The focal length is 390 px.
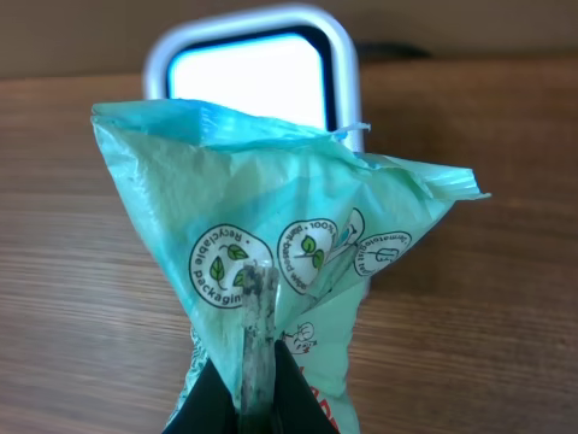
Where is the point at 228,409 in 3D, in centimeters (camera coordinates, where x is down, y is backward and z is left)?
(3.2, -6.4, 1.0)

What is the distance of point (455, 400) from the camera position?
0.195 meters

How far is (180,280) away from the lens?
0.075m

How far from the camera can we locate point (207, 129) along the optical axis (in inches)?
3.65

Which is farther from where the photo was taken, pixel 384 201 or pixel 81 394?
pixel 81 394

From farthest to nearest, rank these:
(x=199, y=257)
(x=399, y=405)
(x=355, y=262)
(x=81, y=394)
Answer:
(x=81, y=394) → (x=399, y=405) → (x=355, y=262) → (x=199, y=257)

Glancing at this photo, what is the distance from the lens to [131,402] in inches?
8.42

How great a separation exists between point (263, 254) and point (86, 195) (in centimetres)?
22.2

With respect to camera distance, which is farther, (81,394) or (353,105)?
(81,394)

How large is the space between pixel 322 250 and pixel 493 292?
158mm

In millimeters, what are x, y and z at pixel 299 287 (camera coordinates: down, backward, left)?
(15, -82, -2)

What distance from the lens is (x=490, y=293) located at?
0.678 feet

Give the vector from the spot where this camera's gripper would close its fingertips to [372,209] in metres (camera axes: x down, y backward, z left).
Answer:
(-0.036, -0.001, -0.029)

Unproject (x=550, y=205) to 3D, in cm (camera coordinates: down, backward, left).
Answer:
(-0.6, -21.4, -13.5)

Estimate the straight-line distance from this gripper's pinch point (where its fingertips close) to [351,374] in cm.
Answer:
12.6

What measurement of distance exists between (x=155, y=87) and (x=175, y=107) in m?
0.092

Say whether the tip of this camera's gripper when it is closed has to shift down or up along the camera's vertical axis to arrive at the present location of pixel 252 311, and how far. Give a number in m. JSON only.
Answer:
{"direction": "up", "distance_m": 0.017}

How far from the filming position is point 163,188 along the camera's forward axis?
0.077m

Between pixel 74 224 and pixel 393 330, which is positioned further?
pixel 74 224

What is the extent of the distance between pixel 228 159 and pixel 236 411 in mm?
50

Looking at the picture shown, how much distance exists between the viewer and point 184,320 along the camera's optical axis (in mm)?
224

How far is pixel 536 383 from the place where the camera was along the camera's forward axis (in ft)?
0.633

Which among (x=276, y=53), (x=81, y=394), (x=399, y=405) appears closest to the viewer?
(x=276, y=53)

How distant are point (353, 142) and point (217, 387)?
0.121 metres

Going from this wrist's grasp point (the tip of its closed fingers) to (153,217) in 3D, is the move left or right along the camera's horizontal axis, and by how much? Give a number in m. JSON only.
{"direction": "left", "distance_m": 0.018}

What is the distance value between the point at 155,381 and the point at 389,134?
197 millimetres

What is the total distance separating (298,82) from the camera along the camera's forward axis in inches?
6.35
